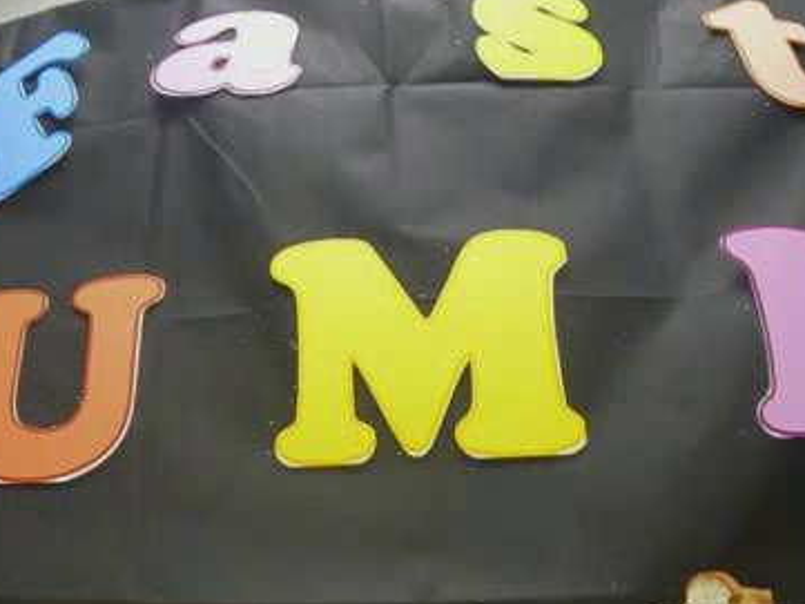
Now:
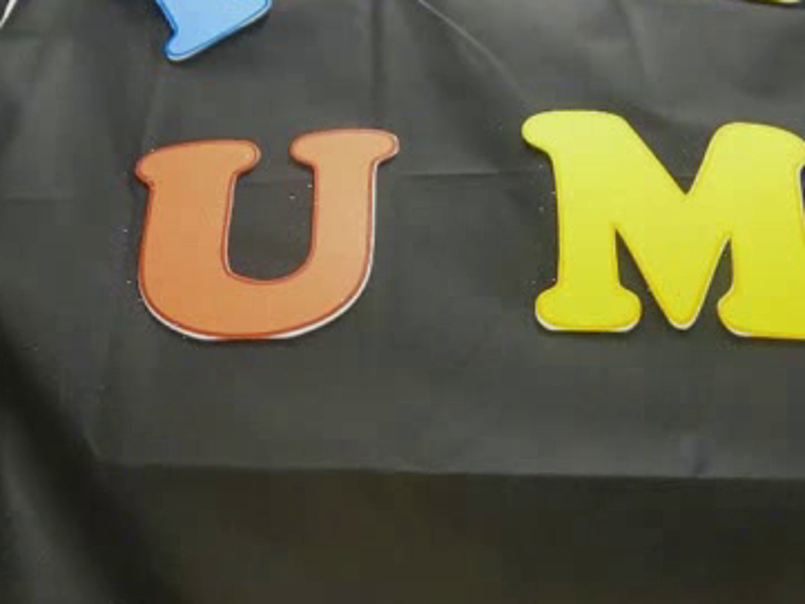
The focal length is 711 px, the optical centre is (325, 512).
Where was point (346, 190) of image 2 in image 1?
[115, 338]
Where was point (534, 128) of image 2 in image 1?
[282, 263]
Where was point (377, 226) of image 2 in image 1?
[141, 372]
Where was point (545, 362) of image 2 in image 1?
[287, 496]
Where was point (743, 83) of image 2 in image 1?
[509, 183]
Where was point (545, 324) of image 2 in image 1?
[284, 461]
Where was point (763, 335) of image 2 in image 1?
[503, 455]
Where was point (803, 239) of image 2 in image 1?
[552, 350]
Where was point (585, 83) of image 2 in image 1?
[340, 207]
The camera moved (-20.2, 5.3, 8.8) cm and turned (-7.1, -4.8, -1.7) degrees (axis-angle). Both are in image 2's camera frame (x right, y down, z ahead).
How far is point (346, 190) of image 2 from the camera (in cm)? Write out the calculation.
In image 1: (115, 338)
Lens distortion: too large to triangulate
Estimated depth ≈ 71.2 cm
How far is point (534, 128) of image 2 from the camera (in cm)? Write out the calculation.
In image 1: (282, 263)
Lens distortion: too large to triangulate
Estimated depth ≈ 66.4 cm
